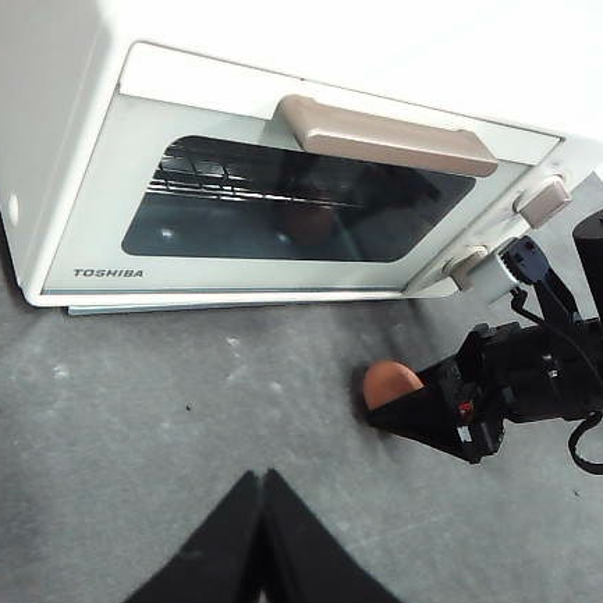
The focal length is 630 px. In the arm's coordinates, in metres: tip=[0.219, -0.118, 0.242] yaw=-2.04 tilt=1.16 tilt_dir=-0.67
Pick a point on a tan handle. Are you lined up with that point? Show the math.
Tan handle: at (327, 131)
Spot straight below the gripper: below the picture
Error right in the picture ≈ 0.037 m
Error up in the picture ≈ 0.192 m
Picture right, in the arm's axes = (cos(yaw), sin(yaw)) = (cos(-2.04), sin(-2.04)) = (-0.452, -0.892)
Picture up, in the arm's axes = (-sin(yaw), cos(yaw)) = (0.892, -0.452)
Move = error right * picture right + error up * picture up = 0.037 * (-0.452, -0.892) + 0.192 * (0.892, -0.452) = (0.155, -0.120) m
Target = tip + move = (0.219, -0.118) + (0.155, -0.120) = (0.374, -0.238) m
Distance to move = sqrt(0.155^2 + (-0.120)^2) = 0.196 m
Lined up (within 0.02 m)? 0.196 >= 0.02, so no
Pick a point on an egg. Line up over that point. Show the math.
Egg: at (389, 379)
Spot straight below the gripper: below the picture
Error right in the picture ≈ 0.185 m
Error up in the picture ≈ 0.230 m
Picture right, in the arm's axes = (cos(yaw), sin(yaw)) = (cos(-2.04), sin(-2.04)) = (-0.452, -0.892)
Picture up, in the arm's axes = (-sin(yaw), cos(yaw)) = (0.892, -0.452)
Move = error right * picture right + error up * picture up = 0.185 * (-0.452, -0.892) + 0.230 * (0.892, -0.452) = (0.122, -0.269) m
Target = tip + move = (0.219, -0.118) + (0.122, -0.269) = (0.341, -0.387) m
Distance to move = sqrt(0.122^2 + (-0.269)^2) = 0.295 m
Lined up before moving (within 0.02 m)? 0.295 >= 0.02, so no
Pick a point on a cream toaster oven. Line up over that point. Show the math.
Cream toaster oven: at (222, 124)
Spot straight below the gripper: below the picture
Error right in the picture ≈ -0.004 m
Error up in the picture ≈ 0.202 m
Picture right, in the arm's axes = (cos(yaw), sin(yaw)) = (cos(-2.04), sin(-2.04)) = (-0.452, -0.892)
Picture up, in the arm's axes = (-sin(yaw), cos(yaw)) = (0.892, -0.452)
Move = error right * picture right + error up * picture up = -0.004 * (-0.452, -0.892) + 0.202 * (0.892, -0.452) = (0.182, -0.088) m
Target = tip + move = (0.219, -0.118) + (0.182, -0.088) = (0.401, -0.206) m
Distance to move = sqrt(0.182^2 + (-0.088)^2) = 0.202 m
Lined up before moving (within 0.02 m)? 0.202 >= 0.02, so no
